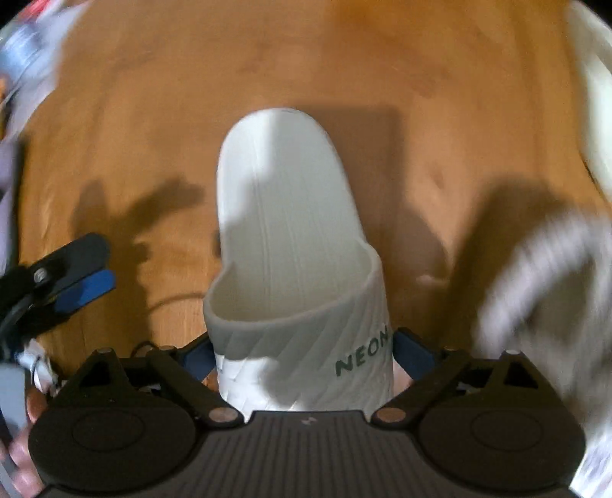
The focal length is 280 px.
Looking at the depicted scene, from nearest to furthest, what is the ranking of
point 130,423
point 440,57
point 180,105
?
point 130,423
point 440,57
point 180,105

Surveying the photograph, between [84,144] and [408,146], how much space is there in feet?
1.325

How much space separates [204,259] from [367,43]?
259mm

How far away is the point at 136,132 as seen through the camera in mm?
258

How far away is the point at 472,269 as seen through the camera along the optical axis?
21.1cm

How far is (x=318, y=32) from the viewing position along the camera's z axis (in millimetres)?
213

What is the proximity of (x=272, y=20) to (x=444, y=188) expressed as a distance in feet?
0.808

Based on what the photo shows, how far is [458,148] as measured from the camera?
20.4cm

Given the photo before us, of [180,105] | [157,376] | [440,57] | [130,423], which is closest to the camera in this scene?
[130,423]

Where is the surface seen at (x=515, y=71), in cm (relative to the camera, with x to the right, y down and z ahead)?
(21.2, -19.6, 18.1)

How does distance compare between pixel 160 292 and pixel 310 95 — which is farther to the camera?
pixel 160 292

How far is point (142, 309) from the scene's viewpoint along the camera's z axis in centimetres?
27.1

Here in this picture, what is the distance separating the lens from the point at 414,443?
0.154ft

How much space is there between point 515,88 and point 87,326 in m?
0.572

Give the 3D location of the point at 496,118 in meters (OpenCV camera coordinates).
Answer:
(0.173, -0.133, 0.193)

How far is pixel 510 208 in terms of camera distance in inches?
7.84

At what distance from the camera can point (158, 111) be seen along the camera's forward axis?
0.820 ft

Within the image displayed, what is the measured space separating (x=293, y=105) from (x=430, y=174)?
0.430 feet

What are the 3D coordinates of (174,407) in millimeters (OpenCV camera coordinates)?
(-31, 33, 56)

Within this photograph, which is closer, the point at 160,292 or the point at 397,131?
the point at 397,131

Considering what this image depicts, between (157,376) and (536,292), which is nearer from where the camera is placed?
(157,376)

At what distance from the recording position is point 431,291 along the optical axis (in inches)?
8.61

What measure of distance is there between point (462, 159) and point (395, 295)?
130mm
